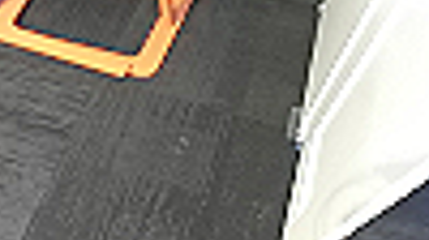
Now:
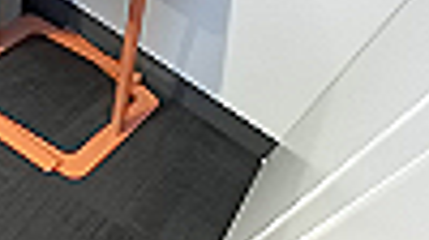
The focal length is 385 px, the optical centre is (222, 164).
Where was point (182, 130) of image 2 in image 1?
[229, 3]
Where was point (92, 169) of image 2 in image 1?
[160, 63]
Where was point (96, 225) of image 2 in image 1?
[183, 109]
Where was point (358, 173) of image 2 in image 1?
out of view
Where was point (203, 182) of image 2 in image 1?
[268, 44]
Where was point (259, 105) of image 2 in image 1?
out of view
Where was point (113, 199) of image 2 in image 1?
[190, 83]
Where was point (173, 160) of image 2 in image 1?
[232, 33]
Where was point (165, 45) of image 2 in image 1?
out of view
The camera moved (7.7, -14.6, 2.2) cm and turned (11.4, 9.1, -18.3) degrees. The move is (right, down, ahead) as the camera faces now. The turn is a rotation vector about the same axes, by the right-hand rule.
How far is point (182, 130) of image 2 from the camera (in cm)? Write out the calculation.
Match in image 1: (229, 3)
Lens distortion: small
Without the rotation = (229, 3) rotated by (-11.4, -9.1, 18.3) degrees = (206, 86)
Parallax in y = 86 - 130 = -44 px
Pixels from centre = 86 - 164 = -78 px
Depth = (focal length · move down - pixels from centre · move ahead) / parallax = (385 · (-14.6) - (-78) · 2.2) / (-44) = (-5621 - (-171.6)) / (-44) = -5449.4 / (-44) = 123.8 cm
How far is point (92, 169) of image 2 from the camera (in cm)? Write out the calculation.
Match in image 1: (160, 63)
Lens distortion: small
Without the rotation = (160, 63) rotated by (-11.4, -9.1, 18.3) degrees = (123, 115)
Parallax in y = 115 - 169 = -54 px
Pixels from centre = 115 - 164 = -49 px
Depth = (focal length · move down - pixels from centre · move ahead) / parallax = (385 · (-14.6) - (-49) · 2.2) / (-54) = (-5621 - (-107.8)) / (-54) = -5513.2 / (-54) = 102.1 cm
